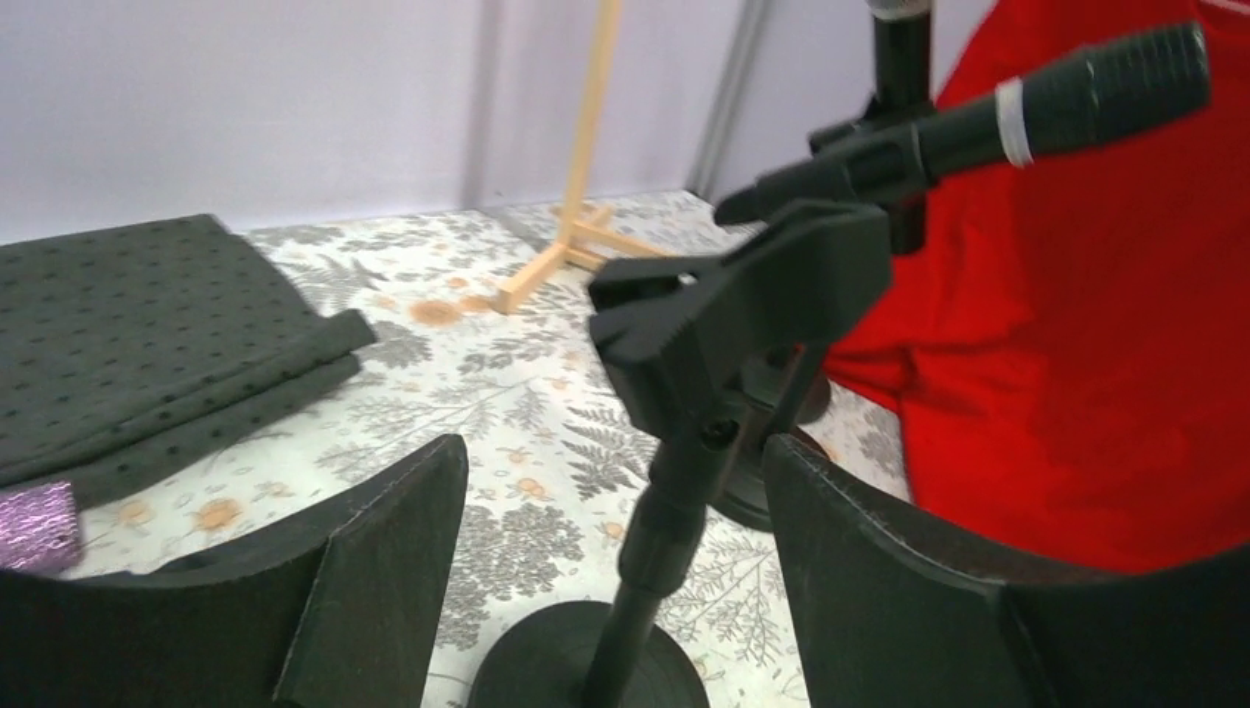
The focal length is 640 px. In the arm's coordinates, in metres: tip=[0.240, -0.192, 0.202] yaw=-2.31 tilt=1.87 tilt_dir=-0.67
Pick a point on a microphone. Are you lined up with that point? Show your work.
Microphone: pixel (1126, 84)
Spot straight below the gripper: (618, 440)
Offset right in the image ~ 0.189 m
Offset up in the image ~ 0.162 m
Image right, in the arm's axes = (cos(yaw), sin(yaw)) = (cos(-2.31), sin(-2.31)) = (-0.674, -0.739)
Image up, in the arm's axes = (-sin(yaw), cos(yaw)) = (0.739, -0.674)
Move = offset right * image right + offset up * image up = 0.189 * (-0.674, -0.739) + 0.162 * (0.739, -0.674) = (-0.008, -0.249) m
New position = tip + move = (0.240, -0.192) + (-0.008, -0.249) = (0.232, -0.441) m
Distance to move = sqrt((-0.008)**2 + (-0.249)**2) = 0.249 m
Lined up (within 0.02 m)? 0.249 >= 0.02, so no
